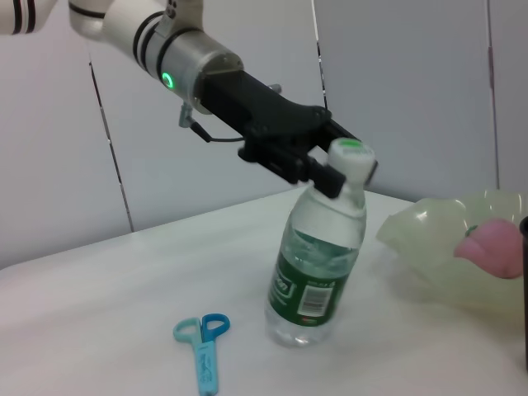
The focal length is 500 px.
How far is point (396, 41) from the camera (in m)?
0.736
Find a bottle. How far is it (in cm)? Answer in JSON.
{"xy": [323, 235], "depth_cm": 36.7}
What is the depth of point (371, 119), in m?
0.845
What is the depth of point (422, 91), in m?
0.715
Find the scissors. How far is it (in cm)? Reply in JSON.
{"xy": [202, 338], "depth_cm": 45.7}
